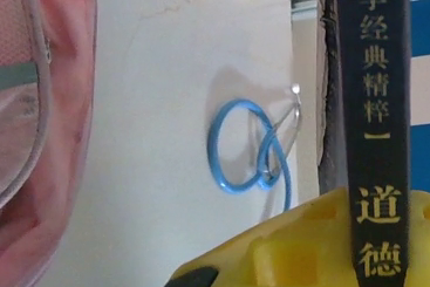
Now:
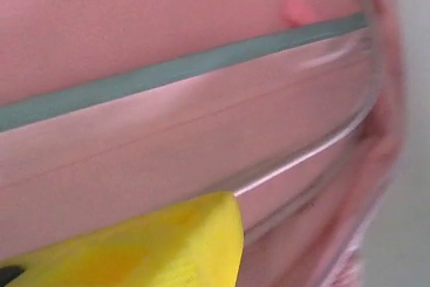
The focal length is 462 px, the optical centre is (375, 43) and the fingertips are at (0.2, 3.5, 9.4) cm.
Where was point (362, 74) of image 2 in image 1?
[16, 146]
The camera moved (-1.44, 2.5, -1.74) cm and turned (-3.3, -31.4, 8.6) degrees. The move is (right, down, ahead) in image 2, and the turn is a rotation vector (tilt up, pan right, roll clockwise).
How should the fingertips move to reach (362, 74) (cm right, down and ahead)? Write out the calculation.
In image 1: (16, 146)
Lens distortion: small
Corrected for the turn = (16, 146) rotated by (3.3, 31.4, -8.6) degrees = (336, 125)
Shift in y = 125 − 74 = 51 px
Pixels from centre = 125 − 43 = 82 px
Depth = (focal length × move down − pixels from centre × move ahead) ÷ shift = (462 × 2.5 − 82 × (-1.74)) ÷ 51 = (1155 − (-142.68)) ÷ 51 = 1297.68 ÷ 51 = 25.4 cm
Right of the camera = (x − centre x) × depth ÷ focal length = (362 − 375) × 25.4 ÷ 462 = -0.7 cm
Down from the camera = (y − centre y) × depth ÷ focal length = (74 − 43) × 25.4 ÷ 462 = 1.7 cm
Offset = (right, down, depth) − fingertips = (-0.7, 1.7, 25.4) − (0.2, 3.5, 9.4) = (-0.9, -1.8, 16.0) cm
Between the fingers? no
